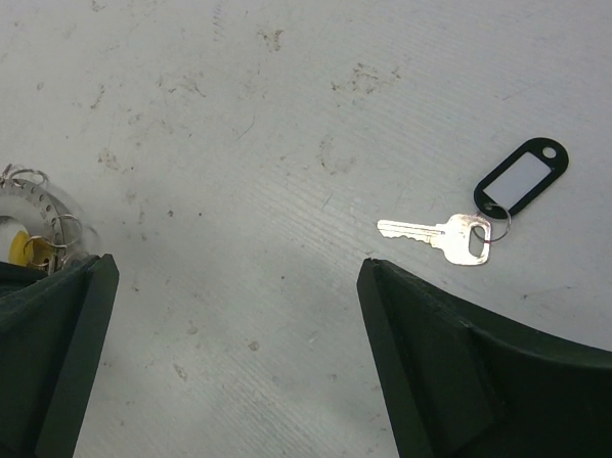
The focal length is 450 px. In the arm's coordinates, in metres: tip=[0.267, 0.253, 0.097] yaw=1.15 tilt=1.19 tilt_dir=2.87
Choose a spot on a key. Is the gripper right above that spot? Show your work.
Key: at (448, 235)
Spot straight below the gripper: (301, 295)
Offset right in the picture ≈ 0.075 m
Offset up in the picture ≈ 0.026 m
Picture right, in the arm's axes = (cos(yaw), sin(yaw)) = (cos(1.15), sin(1.15)) = (0.408, 0.913)
Picture up, in the arm's axes = (-sin(yaw), cos(yaw)) = (-0.913, 0.408)
Move = offset right × picture right + offset up × picture up = 0.075 × (0.408, 0.913) + 0.026 × (-0.913, 0.408) = (0.007, 0.079) m
Goal = tip + move = (0.267, 0.253) + (0.007, 0.079) = (0.274, 0.332) m
Distance to move = √(0.007² + 0.079²) = 0.079 m
Lined up (within 0.02 m)? 0.079 ≥ 0.02, so no
